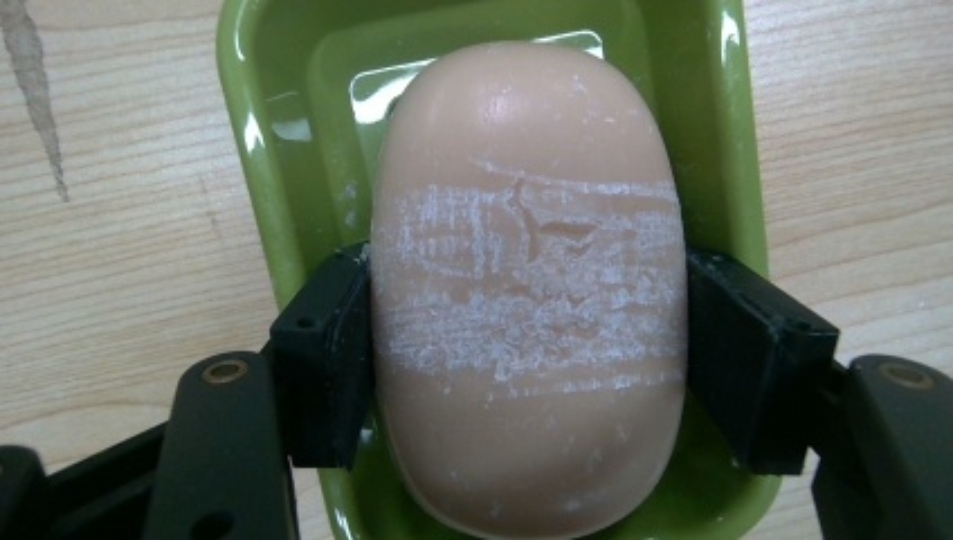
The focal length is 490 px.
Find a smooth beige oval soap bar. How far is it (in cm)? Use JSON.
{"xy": [527, 246], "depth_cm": 7.1}
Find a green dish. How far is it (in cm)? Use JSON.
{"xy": [322, 59], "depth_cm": 10.9}
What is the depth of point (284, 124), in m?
0.09
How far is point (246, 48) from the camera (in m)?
0.09
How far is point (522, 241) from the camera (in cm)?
7.1
